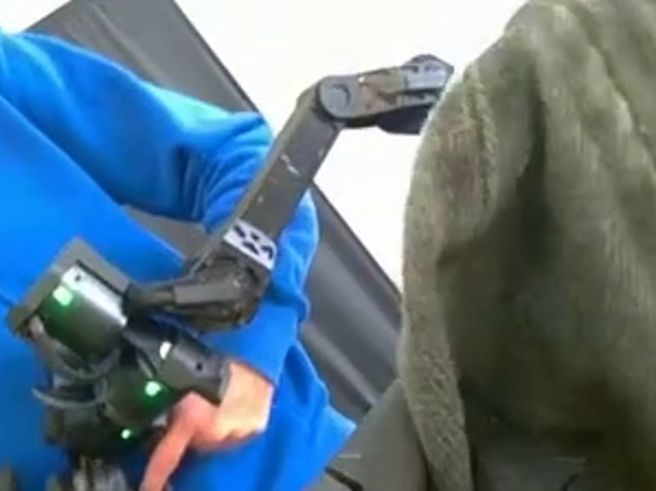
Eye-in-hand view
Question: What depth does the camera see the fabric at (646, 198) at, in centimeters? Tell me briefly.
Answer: Its depth is about 8.9 cm.

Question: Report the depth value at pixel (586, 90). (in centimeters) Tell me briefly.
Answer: About 9.1 cm from the camera.

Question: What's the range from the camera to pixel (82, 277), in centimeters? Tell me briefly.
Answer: Roughly 53.7 cm.

